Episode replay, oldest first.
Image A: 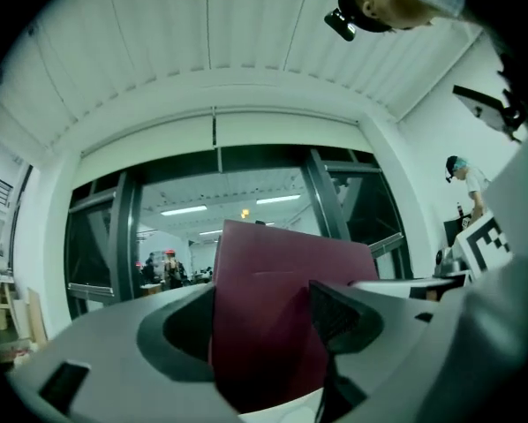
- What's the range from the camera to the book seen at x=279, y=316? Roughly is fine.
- 79 mm
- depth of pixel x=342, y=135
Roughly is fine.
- 1151 mm
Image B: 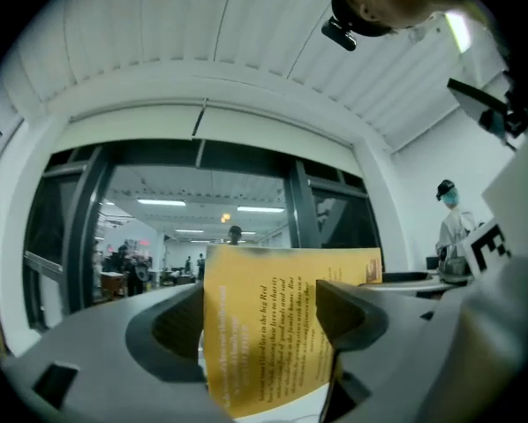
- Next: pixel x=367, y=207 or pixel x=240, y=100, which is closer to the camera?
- pixel x=240, y=100
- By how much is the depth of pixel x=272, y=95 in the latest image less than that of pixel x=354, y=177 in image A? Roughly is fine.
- 166 mm
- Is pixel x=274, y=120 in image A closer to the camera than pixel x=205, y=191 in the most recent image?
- yes
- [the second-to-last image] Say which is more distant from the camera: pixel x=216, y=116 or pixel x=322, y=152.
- pixel x=322, y=152
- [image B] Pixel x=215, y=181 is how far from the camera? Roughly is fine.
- 2499 mm
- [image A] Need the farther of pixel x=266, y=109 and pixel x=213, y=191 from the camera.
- pixel x=213, y=191
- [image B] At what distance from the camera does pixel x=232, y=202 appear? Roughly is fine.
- 3213 mm
